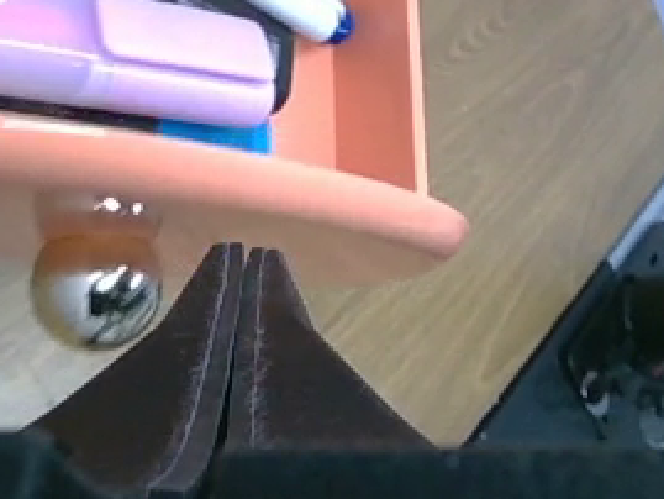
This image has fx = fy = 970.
is the open orange drawer at pixel 361,11 nearer to camera compared to point 386,312
Write 1 for yes and 0 for no. -> 1
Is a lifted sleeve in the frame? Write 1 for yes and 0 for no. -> 0
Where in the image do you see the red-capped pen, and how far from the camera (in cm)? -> Red-capped pen not found.
i need the depth for point 99,25
I need it in cm. Roughly is fine. Just the number. -> 18
Where in the image do you see the small silver knob, and how far from the camera (in cm)? -> 97,285, 16 cm
